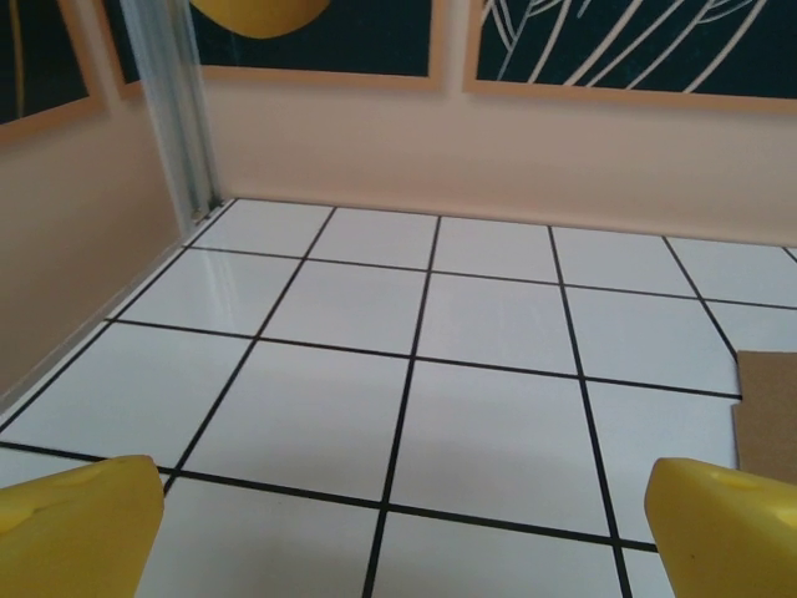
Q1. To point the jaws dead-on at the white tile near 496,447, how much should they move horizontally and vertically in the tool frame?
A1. Right 4.8 cm and down 10.2 cm.

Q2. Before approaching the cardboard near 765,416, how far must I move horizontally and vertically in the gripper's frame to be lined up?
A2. Right 19.8 cm and down 10.1 cm.

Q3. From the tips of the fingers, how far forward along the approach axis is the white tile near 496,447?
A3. 11.9 cm.

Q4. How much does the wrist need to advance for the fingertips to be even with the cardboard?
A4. 14.2 cm.

